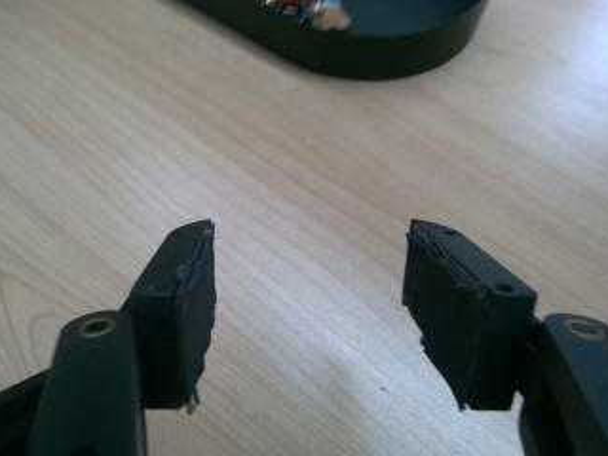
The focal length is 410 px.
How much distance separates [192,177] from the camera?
19.9 centimetres

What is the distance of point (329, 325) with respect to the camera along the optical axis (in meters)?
0.168

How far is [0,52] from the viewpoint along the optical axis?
0.785ft

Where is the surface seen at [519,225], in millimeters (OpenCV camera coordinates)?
(97, -1, 193)

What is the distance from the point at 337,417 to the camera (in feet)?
0.499

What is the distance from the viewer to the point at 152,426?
14.7cm

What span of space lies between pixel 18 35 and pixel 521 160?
0.996 ft

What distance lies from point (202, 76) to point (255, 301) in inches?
5.41

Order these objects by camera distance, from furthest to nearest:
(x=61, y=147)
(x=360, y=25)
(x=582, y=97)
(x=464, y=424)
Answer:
(x=360, y=25)
(x=582, y=97)
(x=61, y=147)
(x=464, y=424)

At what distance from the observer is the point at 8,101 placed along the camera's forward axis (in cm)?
22.0

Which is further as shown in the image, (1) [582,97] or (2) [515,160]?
(1) [582,97]

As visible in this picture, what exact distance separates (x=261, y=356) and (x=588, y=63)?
9.62 inches

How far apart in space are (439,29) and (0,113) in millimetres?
240

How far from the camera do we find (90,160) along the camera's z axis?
203 millimetres

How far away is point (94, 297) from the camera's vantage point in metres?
0.169

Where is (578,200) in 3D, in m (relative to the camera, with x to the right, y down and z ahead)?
(0.127, -0.013, 0.201)

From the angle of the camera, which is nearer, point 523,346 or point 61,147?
point 523,346
